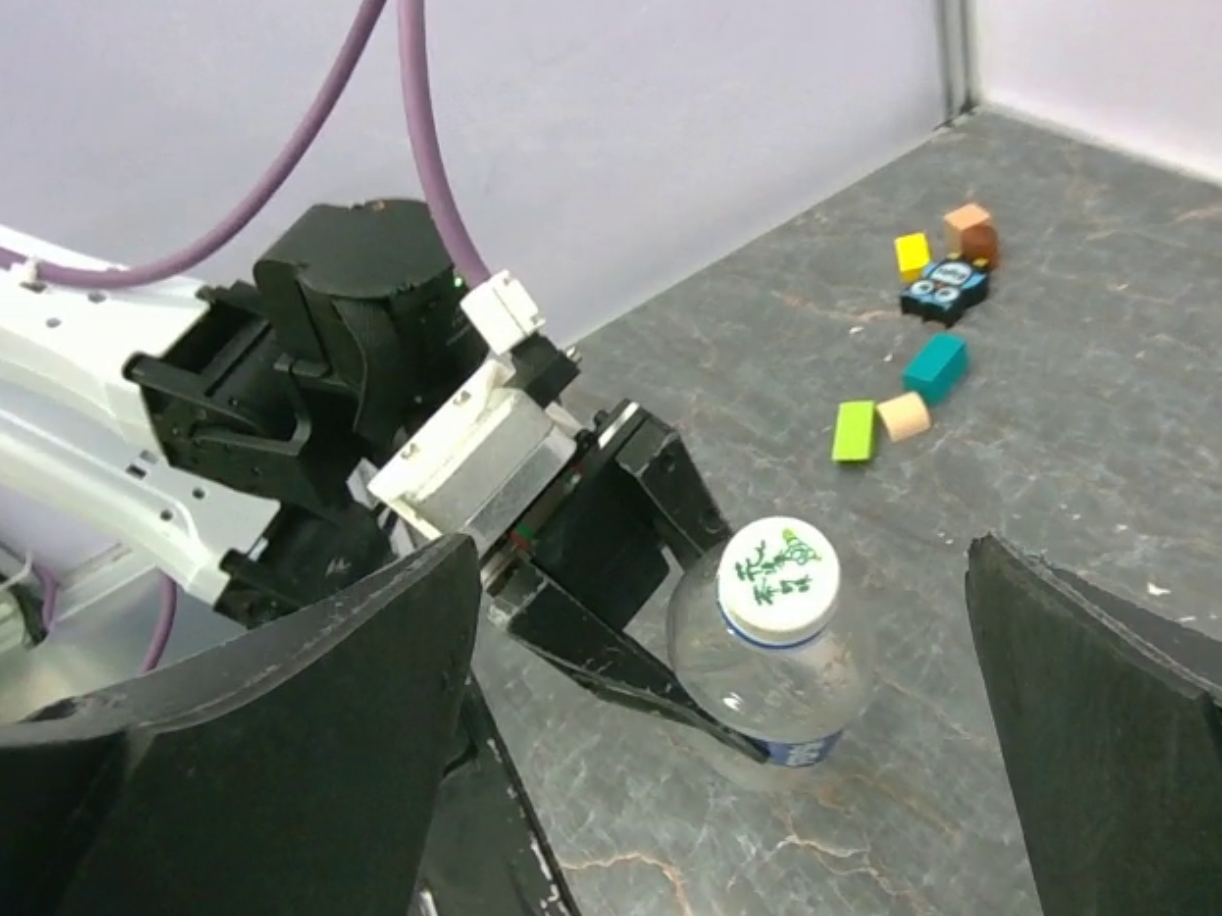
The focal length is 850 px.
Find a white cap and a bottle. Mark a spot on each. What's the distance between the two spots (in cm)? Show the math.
White cap: at (779, 565), depth ≈ 20.5 cm
Bottle: at (767, 634), depth ≈ 20.1 cm
Difference in the image plane ≈ 1.6 cm
Depth difference = 20.5 - 20.1 = 0.4 cm
Distance = √(difference in the image plane² + depth difference²) = √(1.6² + 0.4²) = 1.6 cm
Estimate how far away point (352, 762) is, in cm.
9.8
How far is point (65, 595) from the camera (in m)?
0.703
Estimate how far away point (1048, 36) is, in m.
0.804
